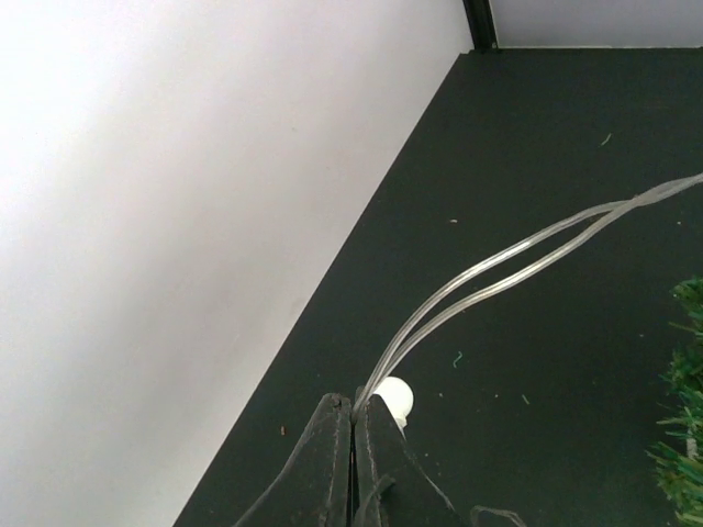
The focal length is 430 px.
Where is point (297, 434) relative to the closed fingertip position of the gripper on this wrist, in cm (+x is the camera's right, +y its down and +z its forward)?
(-7.0, 17.3, 43.5)

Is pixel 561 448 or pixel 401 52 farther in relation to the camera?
pixel 401 52

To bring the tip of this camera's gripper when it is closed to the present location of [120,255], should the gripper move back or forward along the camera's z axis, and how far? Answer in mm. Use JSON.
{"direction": "forward", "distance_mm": 301}

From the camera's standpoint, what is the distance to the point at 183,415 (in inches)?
20.08

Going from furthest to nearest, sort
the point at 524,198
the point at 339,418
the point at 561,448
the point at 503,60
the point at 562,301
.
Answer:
the point at 503,60 > the point at 524,198 > the point at 562,301 > the point at 561,448 > the point at 339,418

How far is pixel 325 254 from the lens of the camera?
0.619m

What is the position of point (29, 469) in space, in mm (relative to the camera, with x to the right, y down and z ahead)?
(-297, 186, 391)

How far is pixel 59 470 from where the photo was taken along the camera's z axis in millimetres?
415

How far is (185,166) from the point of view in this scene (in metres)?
0.419

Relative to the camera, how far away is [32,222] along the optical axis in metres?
0.336

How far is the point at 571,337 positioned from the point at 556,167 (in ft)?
0.743

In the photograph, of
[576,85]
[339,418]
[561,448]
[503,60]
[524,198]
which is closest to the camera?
[339,418]

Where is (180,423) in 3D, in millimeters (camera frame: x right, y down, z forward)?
(-205, 186, 509)

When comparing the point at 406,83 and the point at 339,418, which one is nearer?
the point at 339,418

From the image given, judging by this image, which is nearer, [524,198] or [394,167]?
[524,198]

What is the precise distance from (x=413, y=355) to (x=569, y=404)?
171 mm

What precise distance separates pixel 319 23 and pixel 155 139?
0.773 ft

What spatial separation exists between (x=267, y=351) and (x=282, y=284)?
0.096 metres

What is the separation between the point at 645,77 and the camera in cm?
55.2

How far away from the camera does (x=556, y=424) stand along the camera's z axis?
41.6cm

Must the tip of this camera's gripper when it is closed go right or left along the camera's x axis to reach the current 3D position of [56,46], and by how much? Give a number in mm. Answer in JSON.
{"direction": "left", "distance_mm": 219}

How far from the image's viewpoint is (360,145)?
0.606m

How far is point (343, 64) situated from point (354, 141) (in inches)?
3.90

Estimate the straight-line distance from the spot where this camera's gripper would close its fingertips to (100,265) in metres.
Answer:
0.371

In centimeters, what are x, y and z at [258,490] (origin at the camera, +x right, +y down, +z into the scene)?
(-11.4, 27.0, 51.7)

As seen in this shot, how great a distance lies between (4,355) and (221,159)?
25.5 centimetres

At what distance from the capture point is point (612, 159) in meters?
0.518
